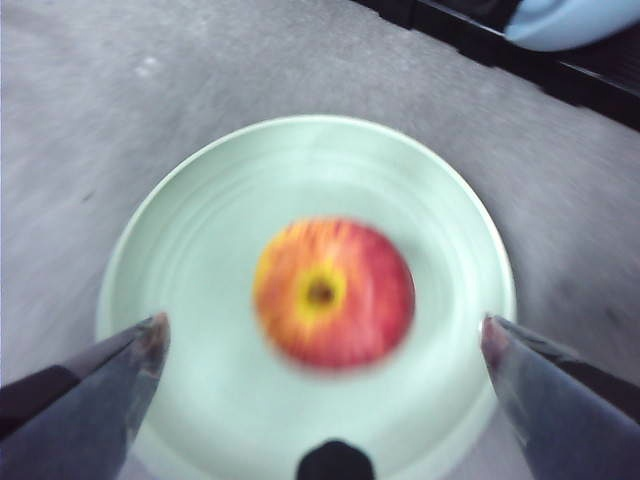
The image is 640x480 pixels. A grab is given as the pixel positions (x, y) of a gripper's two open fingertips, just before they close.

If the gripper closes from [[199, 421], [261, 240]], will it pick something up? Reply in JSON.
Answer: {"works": false, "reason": "slips"}

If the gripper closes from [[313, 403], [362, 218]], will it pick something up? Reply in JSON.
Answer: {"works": true}

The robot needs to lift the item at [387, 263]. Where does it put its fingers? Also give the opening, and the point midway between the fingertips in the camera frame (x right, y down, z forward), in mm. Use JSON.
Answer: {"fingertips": [[250, 354], [422, 254]], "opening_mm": 86, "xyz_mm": [4, 28, 195]}

